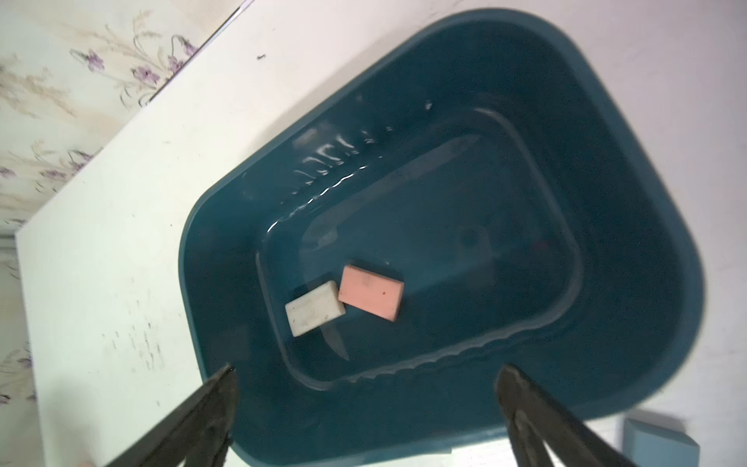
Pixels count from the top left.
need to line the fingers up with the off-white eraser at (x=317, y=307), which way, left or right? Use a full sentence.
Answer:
To line up with the off-white eraser at (x=317, y=307), the gripper must shift left.
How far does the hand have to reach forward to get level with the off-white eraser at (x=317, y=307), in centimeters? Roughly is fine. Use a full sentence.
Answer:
Only counting the approach direction, the off-white eraser at (x=317, y=307) is forward of the fingertip plane by 9 cm.
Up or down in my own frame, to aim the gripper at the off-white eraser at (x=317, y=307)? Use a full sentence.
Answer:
For pointing at the off-white eraser at (x=317, y=307), the required vertical shift in the end effector's frame is down.
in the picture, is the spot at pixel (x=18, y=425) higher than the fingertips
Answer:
No.
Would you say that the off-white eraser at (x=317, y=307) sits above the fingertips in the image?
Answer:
Yes.
